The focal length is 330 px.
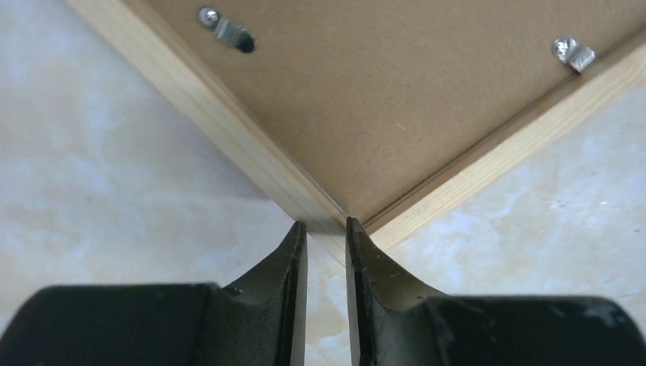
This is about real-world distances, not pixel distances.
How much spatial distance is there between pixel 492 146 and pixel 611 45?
0.198 ft

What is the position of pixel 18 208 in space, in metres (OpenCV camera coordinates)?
(-0.154, 0.013, 0.162)

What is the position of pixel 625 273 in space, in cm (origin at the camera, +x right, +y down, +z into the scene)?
(17.6, 5.3, 19.3)

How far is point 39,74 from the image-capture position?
5.30 inches

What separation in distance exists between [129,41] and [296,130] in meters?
0.070

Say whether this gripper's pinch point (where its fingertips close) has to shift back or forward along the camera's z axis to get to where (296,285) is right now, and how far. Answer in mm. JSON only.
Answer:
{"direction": "back", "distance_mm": 73}

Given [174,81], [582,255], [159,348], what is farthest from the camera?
[582,255]

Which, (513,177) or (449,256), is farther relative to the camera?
(449,256)

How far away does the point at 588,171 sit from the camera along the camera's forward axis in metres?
0.162

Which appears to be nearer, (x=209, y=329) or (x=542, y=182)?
(x=209, y=329)

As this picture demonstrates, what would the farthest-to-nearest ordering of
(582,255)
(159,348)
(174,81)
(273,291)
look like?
1. (582,255)
2. (174,81)
3. (273,291)
4. (159,348)

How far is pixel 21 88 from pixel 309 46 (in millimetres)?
123

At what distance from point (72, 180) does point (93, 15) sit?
0.267 feet

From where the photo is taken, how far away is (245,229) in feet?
0.560

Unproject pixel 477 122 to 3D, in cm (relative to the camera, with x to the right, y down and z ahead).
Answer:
(6.6, -2.7, 14.6)

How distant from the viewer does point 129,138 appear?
14.8 centimetres

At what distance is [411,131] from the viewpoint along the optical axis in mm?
148

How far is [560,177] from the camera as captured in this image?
0.163 meters

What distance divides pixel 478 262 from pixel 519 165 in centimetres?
6.0

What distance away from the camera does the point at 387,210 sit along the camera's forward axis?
0.536 feet

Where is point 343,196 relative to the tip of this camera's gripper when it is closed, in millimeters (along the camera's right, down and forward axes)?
(7, -13, 10)

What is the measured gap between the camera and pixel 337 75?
0.447 feet

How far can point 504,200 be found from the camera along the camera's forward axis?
16.8 cm

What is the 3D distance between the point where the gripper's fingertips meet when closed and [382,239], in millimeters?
31

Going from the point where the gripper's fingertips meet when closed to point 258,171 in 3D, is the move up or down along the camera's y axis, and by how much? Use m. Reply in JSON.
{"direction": "up", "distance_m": 0.024}

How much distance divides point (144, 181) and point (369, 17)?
0.126 metres
